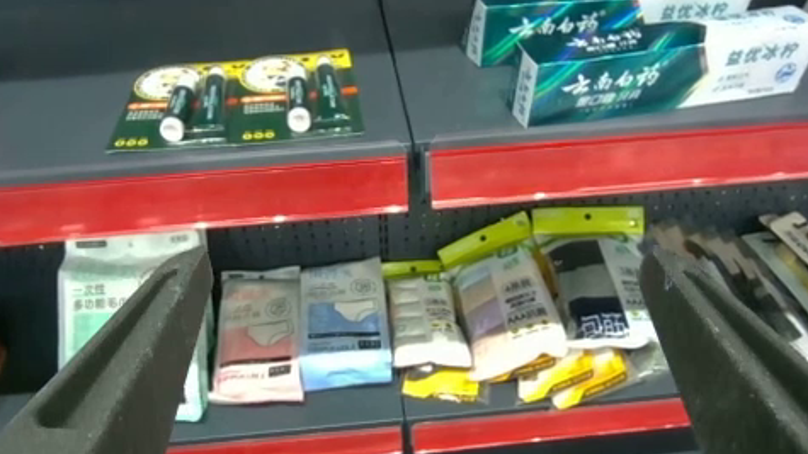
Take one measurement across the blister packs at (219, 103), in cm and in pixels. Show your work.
Real span ~ 17.9 cm
Edges: (123, 112), (358, 91)
Apparent span = sqrt((358 - 123)**2 + (112 - 91)**2) = 236 px
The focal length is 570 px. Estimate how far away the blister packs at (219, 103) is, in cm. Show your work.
Distance = focal length * real span / apparent span = 570 * 17.9 / 236 = 43.2 cm
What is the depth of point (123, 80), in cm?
46.5
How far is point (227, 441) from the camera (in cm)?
69.9
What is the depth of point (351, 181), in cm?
38.6
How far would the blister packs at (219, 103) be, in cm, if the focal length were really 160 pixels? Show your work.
Distance = focal length * real span / apparent span = 160 * 17.9 / 236 = 12.1 cm
